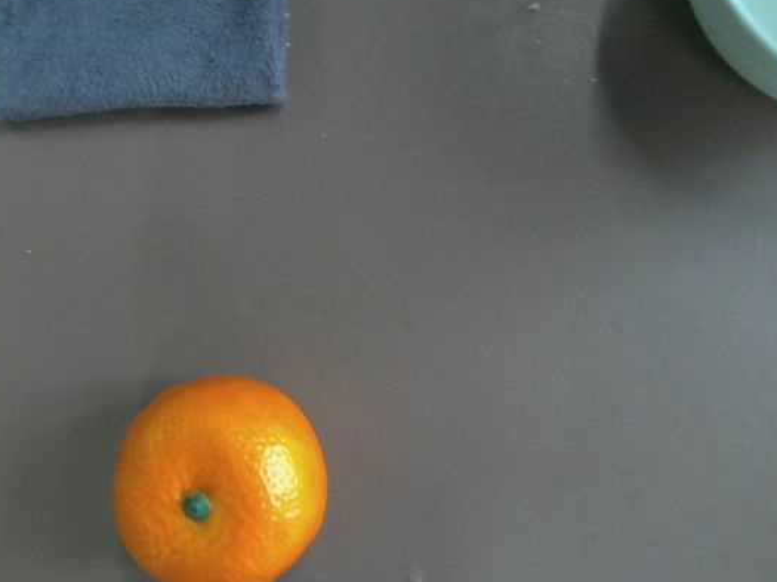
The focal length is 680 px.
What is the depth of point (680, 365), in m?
0.249
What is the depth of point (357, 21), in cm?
26.9
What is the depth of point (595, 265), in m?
0.254
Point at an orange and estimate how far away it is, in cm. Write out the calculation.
Position in the image: (221, 483)
Opposite edges: (114, 486), (326, 486)
Size in the image = 326 − 114 = 212 px
Real size ≈ 7.0 cm
Distance = focal length × real size ÷ size in the image = 680 × 7.0 ÷ 212 = 22.5 cm
